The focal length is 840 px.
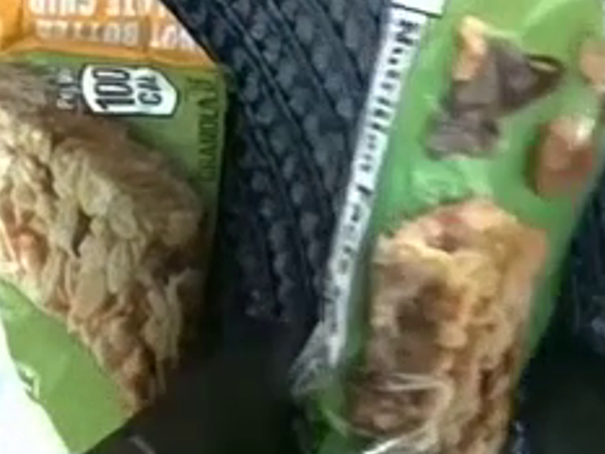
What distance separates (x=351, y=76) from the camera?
10.6 centimetres

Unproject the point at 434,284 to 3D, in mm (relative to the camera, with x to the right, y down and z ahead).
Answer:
(13, 5, 81)

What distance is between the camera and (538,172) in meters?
0.077

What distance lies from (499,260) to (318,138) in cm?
3.5

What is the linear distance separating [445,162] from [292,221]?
0.035 m

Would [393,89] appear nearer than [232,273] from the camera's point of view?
Yes

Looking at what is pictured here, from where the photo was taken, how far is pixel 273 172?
0.109 meters

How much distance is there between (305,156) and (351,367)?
0.107 feet

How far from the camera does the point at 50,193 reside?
0.305ft

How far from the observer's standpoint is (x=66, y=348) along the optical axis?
0.307 ft

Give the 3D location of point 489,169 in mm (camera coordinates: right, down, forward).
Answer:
(17, -5, 77)

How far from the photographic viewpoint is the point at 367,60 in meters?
0.105

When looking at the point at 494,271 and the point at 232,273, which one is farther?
the point at 232,273

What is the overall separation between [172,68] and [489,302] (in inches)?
1.81

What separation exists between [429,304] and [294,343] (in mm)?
24

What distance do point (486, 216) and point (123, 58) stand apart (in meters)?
0.047

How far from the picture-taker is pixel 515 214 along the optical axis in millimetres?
78

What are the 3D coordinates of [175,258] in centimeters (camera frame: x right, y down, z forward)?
(-1.4, 0.3, 9.6)

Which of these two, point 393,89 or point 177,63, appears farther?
point 177,63

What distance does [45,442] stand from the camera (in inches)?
3.71

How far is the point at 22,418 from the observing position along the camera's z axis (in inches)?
3.74
